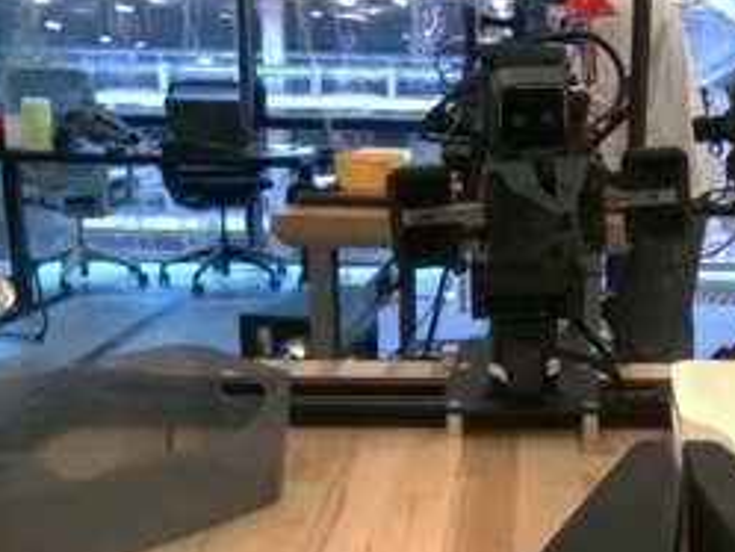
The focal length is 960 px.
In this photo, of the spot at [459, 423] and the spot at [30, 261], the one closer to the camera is the spot at [459, 423].
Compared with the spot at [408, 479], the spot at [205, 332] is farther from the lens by 133.2 inches.
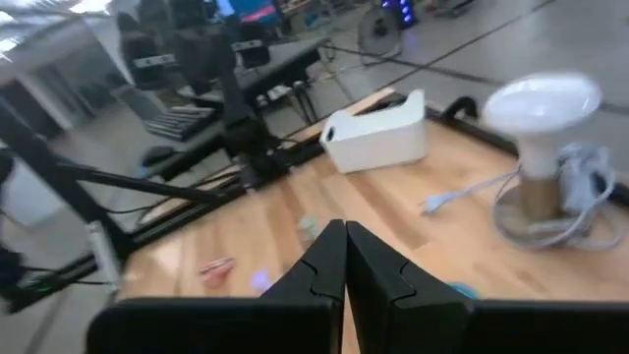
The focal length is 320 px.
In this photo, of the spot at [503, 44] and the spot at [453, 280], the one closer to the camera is the spot at [453, 280].
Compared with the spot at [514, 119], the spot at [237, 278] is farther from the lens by 8.5 inches.
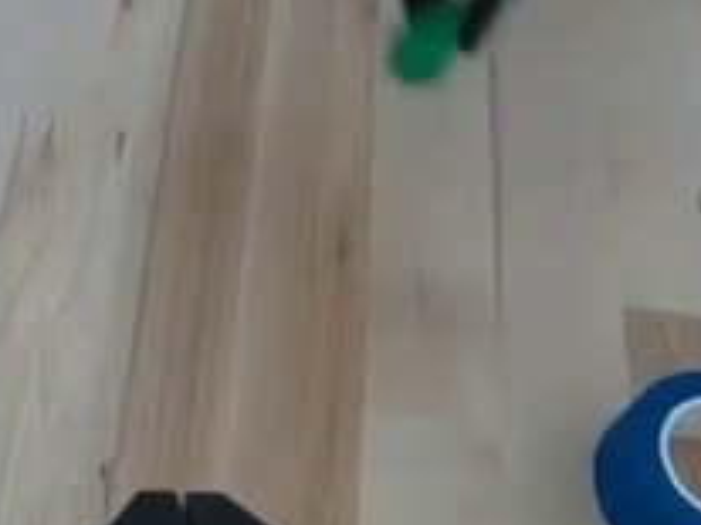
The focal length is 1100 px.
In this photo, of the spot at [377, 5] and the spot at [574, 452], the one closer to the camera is the spot at [574, 452].
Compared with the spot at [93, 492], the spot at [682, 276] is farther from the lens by 3.9 inches.
